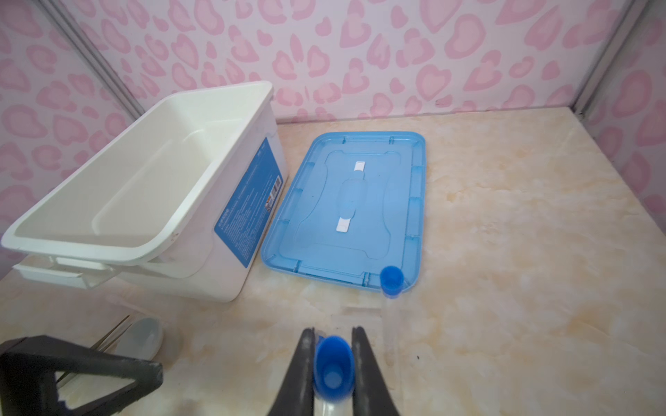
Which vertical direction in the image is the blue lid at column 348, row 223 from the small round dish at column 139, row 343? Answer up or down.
Up

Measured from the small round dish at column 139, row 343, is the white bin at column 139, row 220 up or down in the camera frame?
Up

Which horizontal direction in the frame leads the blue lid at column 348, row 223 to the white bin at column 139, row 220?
Left

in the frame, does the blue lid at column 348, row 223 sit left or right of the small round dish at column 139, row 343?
Right

